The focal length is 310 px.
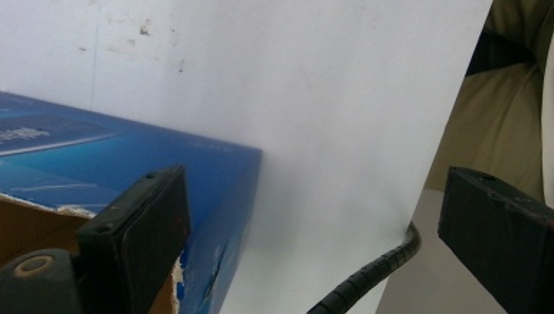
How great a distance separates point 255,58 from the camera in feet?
0.831

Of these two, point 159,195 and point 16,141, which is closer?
point 159,195

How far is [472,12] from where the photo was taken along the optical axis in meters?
0.228

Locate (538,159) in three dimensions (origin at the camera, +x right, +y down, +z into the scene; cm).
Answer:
(27.4, 0.2, 31.8)

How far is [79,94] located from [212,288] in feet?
0.718

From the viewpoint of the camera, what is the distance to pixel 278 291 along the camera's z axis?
0.981 feet

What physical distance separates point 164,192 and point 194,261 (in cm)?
3.9

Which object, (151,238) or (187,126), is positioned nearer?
(151,238)

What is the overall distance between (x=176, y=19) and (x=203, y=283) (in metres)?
0.206

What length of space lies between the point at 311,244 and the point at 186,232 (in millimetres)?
198

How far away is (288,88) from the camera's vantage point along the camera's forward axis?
255mm

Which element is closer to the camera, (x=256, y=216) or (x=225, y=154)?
(x=225, y=154)

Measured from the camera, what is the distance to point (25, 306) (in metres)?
0.053

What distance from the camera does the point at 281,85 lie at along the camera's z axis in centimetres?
25.6

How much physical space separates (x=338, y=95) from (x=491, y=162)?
0.700 feet

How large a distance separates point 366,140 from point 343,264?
116 millimetres

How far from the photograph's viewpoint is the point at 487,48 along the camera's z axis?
1.305 feet

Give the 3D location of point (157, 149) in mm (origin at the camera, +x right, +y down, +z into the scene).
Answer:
(-80, -5, 210)

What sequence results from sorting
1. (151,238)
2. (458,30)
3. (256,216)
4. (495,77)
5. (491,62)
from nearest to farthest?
(151,238) → (458,30) → (256,216) → (495,77) → (491,62)

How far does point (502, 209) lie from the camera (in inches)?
2.82

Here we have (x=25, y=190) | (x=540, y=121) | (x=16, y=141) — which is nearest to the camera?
(x=25, y=190)

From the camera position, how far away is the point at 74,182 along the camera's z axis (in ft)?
0.443

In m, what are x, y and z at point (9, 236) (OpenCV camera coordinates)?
(-0.183, 0.055, 0.215)
